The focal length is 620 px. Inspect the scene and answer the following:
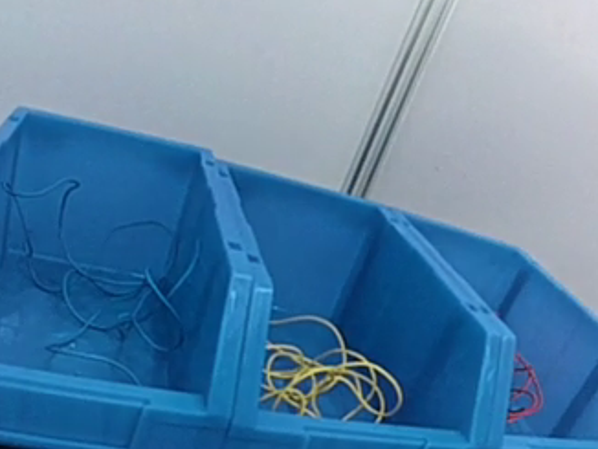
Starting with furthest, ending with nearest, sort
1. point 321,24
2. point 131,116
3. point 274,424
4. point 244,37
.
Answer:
point 321,24 > point 244,37 > point 131,116 > point 274,424

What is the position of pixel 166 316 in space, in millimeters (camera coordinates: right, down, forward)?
(-94, 63, 427)

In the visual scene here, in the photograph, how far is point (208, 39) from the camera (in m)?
0.641

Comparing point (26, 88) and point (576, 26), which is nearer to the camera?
point (26, 88)

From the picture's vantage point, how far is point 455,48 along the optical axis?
820mm

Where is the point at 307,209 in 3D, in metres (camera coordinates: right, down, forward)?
(0.007, -0.012, 0.490)

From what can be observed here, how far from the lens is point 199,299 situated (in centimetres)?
34.0

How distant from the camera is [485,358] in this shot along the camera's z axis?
33.3 centimetres

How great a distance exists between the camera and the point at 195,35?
63.0 cm

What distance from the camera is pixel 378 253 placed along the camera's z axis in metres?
0.485

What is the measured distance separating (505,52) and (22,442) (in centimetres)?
72.8

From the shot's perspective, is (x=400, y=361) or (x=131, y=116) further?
(x=131, y=116)

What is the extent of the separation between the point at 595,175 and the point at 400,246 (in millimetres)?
364

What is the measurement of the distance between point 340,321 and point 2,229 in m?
0.279

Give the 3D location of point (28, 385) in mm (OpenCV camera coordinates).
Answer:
(-120, 67, 248)

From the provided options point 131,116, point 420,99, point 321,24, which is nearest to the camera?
point 131,116

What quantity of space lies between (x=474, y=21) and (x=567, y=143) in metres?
0.225

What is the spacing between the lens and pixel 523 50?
74.9cm

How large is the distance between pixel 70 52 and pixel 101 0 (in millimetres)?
56

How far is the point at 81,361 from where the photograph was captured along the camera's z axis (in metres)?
0.360

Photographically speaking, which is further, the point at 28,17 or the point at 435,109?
the point at 435,109

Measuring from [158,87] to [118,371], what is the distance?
35.5 centimetres

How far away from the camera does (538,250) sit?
726 millimetres
